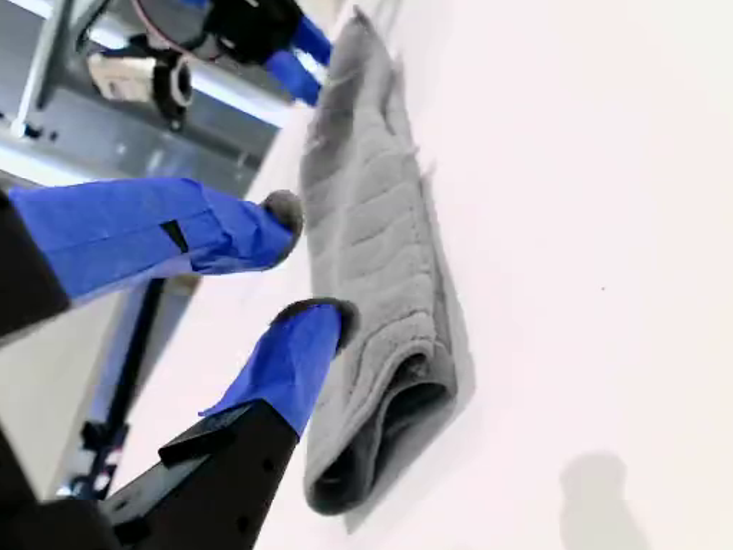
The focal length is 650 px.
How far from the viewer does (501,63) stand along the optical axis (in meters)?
0.315

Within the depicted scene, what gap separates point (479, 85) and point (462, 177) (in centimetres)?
6.1

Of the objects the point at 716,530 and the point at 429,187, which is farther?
the point at 429,187

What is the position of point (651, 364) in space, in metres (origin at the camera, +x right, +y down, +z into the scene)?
(0.071, 0.022, 0.162)

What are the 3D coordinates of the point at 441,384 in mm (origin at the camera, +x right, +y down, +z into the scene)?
(27, 39, 231)

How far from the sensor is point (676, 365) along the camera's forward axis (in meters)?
0.156

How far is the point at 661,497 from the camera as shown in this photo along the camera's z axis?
146 millimetres

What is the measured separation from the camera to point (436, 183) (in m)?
0.325

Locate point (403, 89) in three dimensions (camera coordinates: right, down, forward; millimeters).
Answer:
(26, -129, 445)

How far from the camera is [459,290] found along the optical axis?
26.0 centimetres

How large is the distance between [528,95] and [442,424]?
143 millimetres

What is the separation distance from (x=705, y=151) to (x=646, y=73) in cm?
4.8

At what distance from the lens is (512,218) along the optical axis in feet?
0.807

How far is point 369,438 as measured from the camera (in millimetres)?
238

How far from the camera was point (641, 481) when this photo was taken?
15.3 cm

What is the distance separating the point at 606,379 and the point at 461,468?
0.063m

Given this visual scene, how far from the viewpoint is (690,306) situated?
0.158 meters

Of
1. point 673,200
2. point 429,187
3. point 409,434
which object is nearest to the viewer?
point 673,200

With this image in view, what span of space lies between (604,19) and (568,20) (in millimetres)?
27

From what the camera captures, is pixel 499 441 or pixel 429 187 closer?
pixel 499 441

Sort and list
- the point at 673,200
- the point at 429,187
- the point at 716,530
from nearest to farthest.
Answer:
1. the point at 716,530
2. the point at 673,200
3. the point at 429,187

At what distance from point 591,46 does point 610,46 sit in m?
0.014
